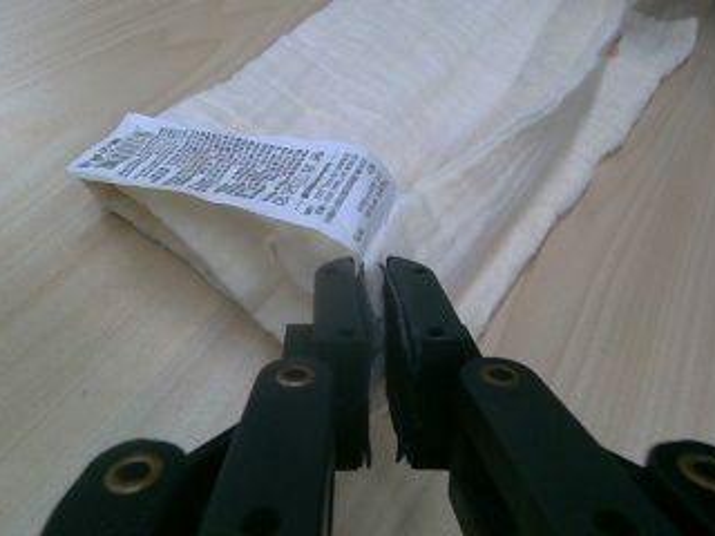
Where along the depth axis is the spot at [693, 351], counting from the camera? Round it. 16 cm
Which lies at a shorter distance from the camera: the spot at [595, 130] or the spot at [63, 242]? The spot at [63, 242]
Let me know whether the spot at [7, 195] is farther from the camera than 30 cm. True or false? False
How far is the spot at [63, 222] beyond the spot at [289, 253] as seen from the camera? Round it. 4 cm
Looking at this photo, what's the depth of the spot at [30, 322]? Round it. 12 cm
